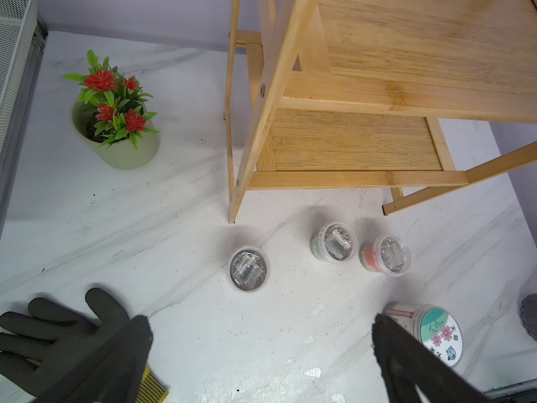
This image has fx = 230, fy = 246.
### Please give the horizontal and the vertical move that line up the jaws with the black glove at pixel (57, 338). In centimetres, please.
Left: 28.2 centimetres and down: 20.9 centimetres

### Which way to the flower-lidded tub at pixel (430, 324) from the tool tip, left or right?
Right

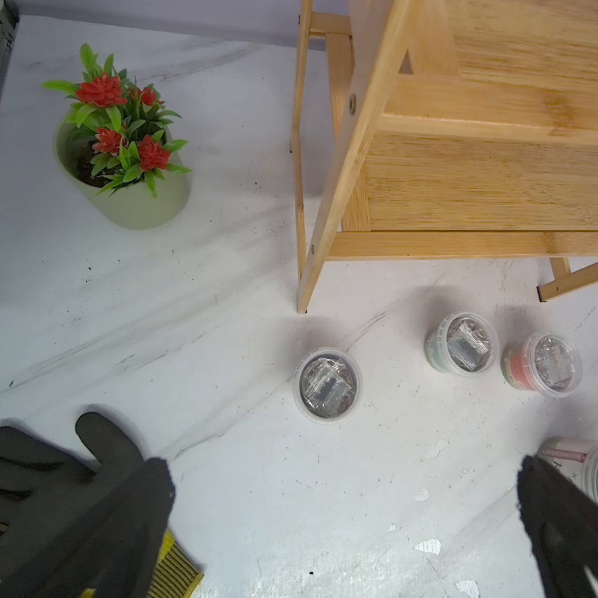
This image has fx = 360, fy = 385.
### Please give the horizontal and the vertical move that line up the jaws with the black glove at pixel (29, 489). In centimetres, please.
Left: 28.3 centimetres and down: 21.0 centimetres

### Which way to the potted red plant at pixel (117, 148) from the tool tip, left or right?
Left

